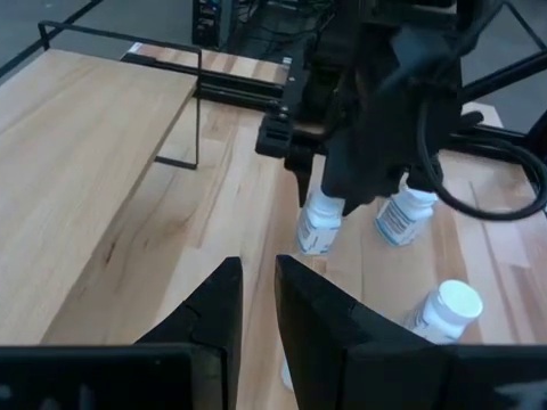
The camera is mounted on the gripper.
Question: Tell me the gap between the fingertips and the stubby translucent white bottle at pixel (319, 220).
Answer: 32.2 centimeters

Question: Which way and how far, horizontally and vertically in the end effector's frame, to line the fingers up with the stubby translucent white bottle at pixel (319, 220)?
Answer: 9.7 centimeters right; 9.9 centimeters down

